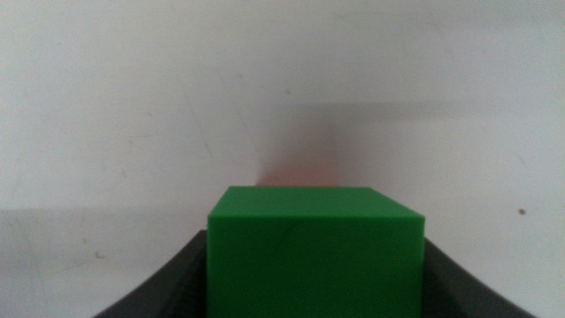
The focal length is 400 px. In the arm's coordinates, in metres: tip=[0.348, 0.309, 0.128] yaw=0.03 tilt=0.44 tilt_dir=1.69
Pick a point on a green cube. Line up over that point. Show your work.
Green cube: pixel (314, 256)
Where the gripper would land: (304, 264)
Gap right in the image ≈ 0.002 m
Gap up in the image ≈ 0.005 m
Image right, in the arm's axes = (cos(yaw), sin(yaw)) = (cos(0.03), sin(0.03)) = (1.000, 0.030)
Image up, in the arm's axes = (-sin(yaw), cos(yaw)) = (-0.030, 1.000)
Move = gap right × image right + gap up × image up = 0.002 × (1.000, 0.030) + 0.005 × (-0.030, 1.000) = (0.002, 0.005) m
Target = tip + move = (0.348, 0.309) + (0.002, 0.005) = (0.350, 0.314) m
Length of the move = √(0.002² + 0.005²) = 0.005 m
Lined up before the move (within 0.02 m)? 0.005 < 0.02, so yes
